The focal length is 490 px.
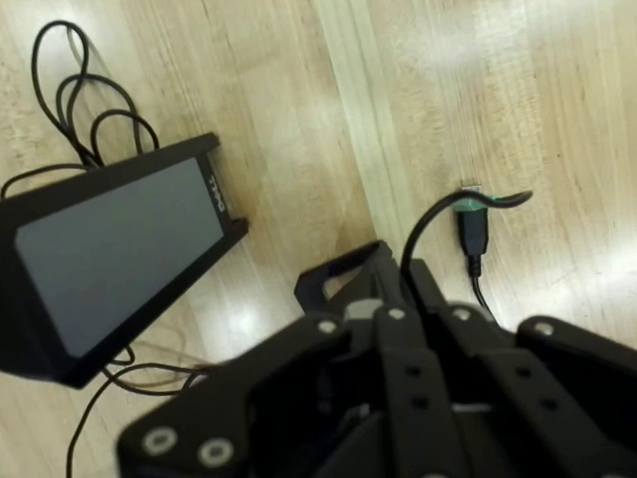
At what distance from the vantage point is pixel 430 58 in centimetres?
27.1

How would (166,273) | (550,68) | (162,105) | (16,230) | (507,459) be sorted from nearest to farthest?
(507,459), (16,230), (166,273), (550,68), (162,105)

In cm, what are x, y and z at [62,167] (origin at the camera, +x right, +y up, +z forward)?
(-16.2, 4.5, 30.6)

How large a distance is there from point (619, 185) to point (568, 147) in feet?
0.124

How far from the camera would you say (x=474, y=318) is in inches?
4.90

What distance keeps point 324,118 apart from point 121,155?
130 millimetres

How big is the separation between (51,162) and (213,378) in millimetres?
269

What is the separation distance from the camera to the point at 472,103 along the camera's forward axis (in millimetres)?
276

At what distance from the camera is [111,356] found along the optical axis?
0.167 metres

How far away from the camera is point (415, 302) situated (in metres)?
0.150

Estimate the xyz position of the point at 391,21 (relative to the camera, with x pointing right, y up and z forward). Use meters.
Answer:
(0.040, 0.120, 0.268)

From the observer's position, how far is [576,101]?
0.888 feet

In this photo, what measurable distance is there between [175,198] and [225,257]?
9.6 centimetres

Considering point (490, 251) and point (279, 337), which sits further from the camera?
point (490, 251)

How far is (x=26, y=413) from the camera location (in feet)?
1.214

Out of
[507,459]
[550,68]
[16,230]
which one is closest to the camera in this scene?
[507,459]

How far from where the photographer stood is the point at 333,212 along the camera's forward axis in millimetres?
302

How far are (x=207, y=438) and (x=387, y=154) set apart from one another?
0.753 ft

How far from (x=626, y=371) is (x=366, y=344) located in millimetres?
56

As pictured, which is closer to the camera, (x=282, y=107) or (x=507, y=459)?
(x=507, y=459)

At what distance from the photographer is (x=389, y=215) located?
0.299 meters

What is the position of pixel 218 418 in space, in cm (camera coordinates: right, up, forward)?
(-1.8, -3.3, 8.8)

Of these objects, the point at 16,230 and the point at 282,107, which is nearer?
the point at 16,230
